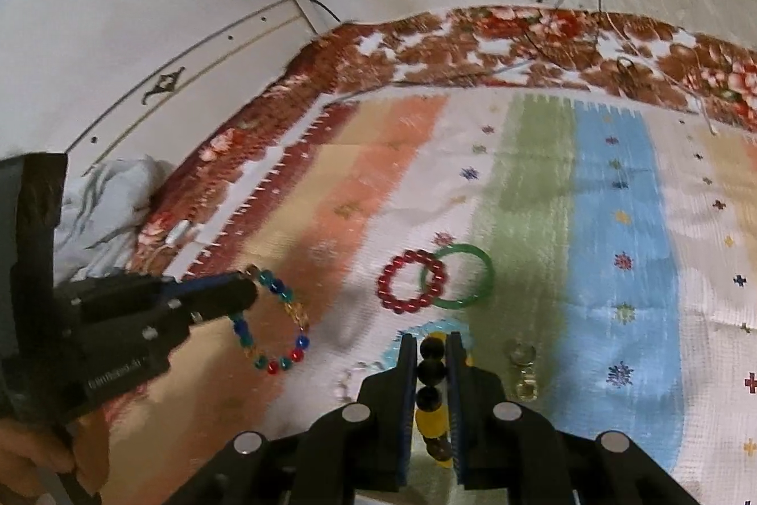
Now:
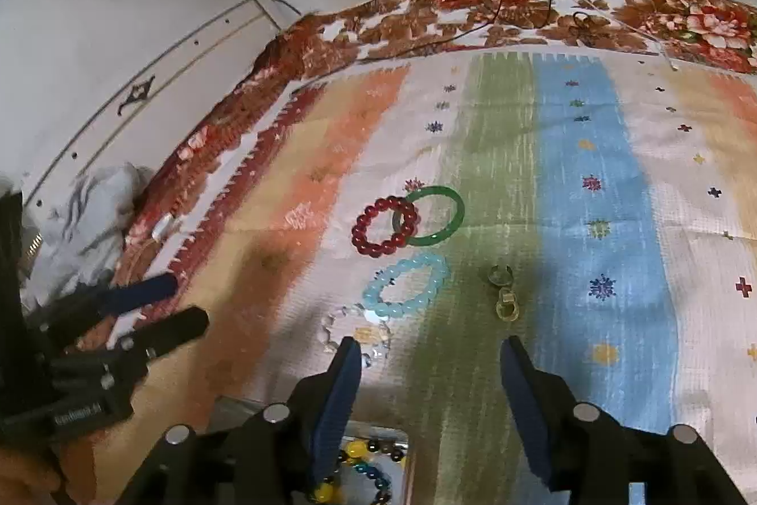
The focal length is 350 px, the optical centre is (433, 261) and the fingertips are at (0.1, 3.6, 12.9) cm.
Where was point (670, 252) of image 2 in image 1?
[688, 343]
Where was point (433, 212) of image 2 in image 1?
[462, 272]
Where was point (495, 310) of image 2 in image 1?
[514, 388]
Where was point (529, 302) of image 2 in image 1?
[549, 384]
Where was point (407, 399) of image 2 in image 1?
[419, 466]
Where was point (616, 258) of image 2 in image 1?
[637, 346]
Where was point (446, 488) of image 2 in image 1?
out of view
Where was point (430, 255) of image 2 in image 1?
[455, 321]
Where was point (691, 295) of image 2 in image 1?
[702, 390]
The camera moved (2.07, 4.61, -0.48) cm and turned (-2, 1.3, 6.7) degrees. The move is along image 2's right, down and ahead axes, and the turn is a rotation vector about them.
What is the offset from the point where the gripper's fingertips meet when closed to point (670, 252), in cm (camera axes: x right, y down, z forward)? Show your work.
In image 1: (688, 343)
Lens distortion: too large to triangulate
Depth by eye ≈ 25.5 cm
Right of the camera ≈ 20.7 cm
Down from the camera ≈ -0.8 cm
From the fingertips = (right, down, depth) − fingertips = (20.7, -0.8, 25.5) − (0.1, 3.6, 12.9) = (20.6, -4.4, 12.6) cm
Between the fingers? no
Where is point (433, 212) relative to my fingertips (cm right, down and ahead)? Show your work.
In image 1: (462, 272)
Lens distortion: small
With the camera's turn undone = (462, 272) rotated by (2, -1.3, -6.7) degrees = (454, 257)
Shift in y = 257 − 212 = 45 px
Pixels from centre = 257 − 261 = -4 px
Depth = (focal length × move down − pixels from centre × move ahead) ÷ shift = (350 × 4.61 − (-4) × (-0.48)) ÷ 45 = (1613.5 − 1.92) ÷ 45 = 1611.58 ÷ 45 = 35.8 cm
Right of the camera = (x − centre x) × depth ÷ focal length = (433 − 433) × 35.8 ÷ 350 = 0.0 cm
Down from the camera = (y − centre y) × depth ÷ focal length = (212 − 261) × 35.8 ÷ 350 = -5.0 cm
From the fingertips = (right, down, depth) − fingertips = (0.0, -5.0, 35.8) − (0.1, 3.6, 12.9) = (-0.1, -8.6, 22.9) cm
Between the fingers? no
